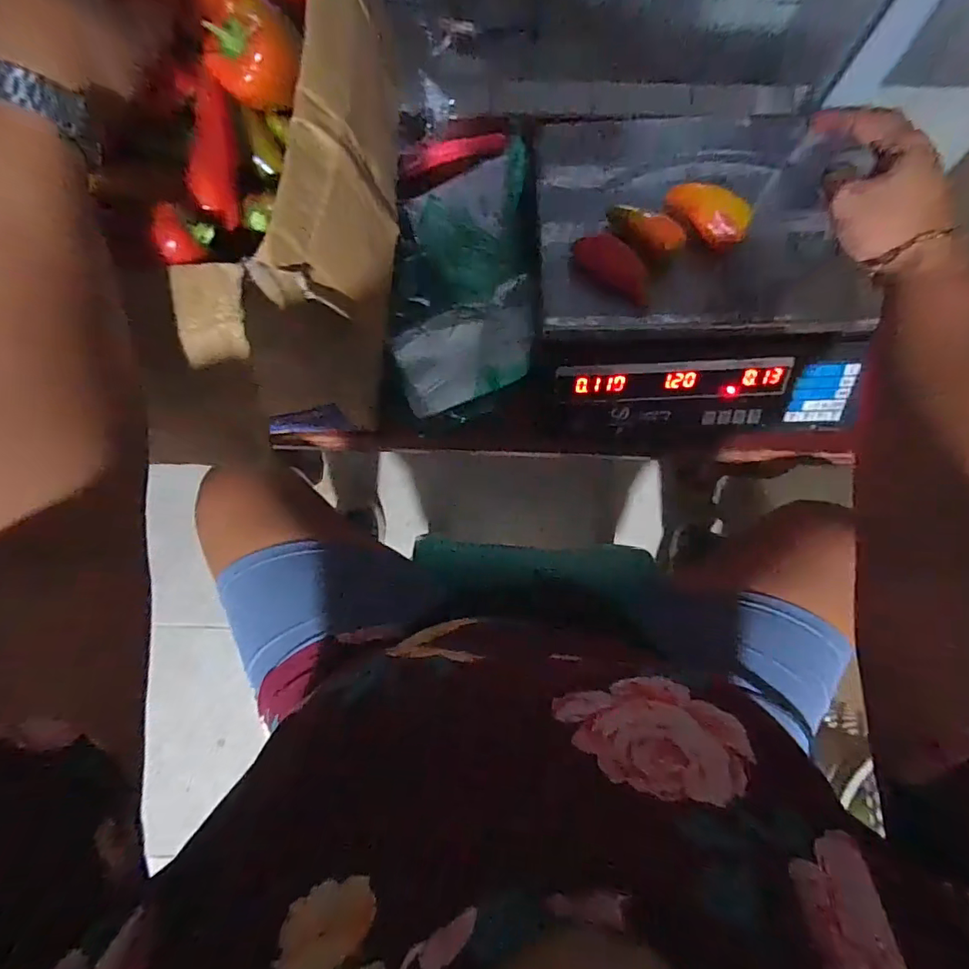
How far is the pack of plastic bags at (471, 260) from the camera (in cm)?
59.3
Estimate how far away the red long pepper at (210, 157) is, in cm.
30.5
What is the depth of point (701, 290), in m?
0.463
